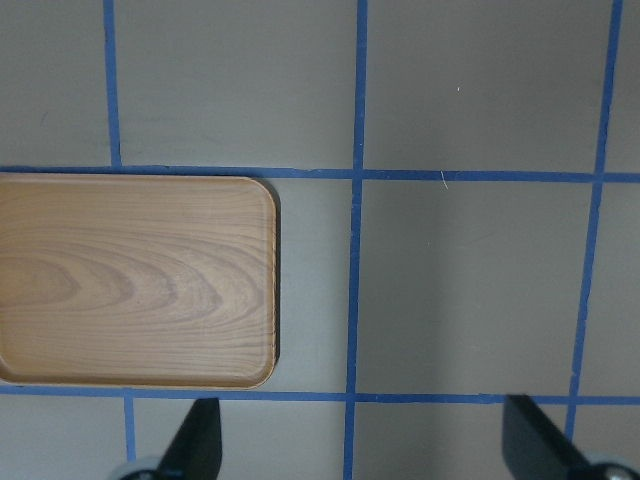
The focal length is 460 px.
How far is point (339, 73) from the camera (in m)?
0.449
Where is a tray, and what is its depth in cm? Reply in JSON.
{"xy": [130, 280], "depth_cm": 47.9}
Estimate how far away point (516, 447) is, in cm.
13.7
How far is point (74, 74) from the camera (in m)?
0.450
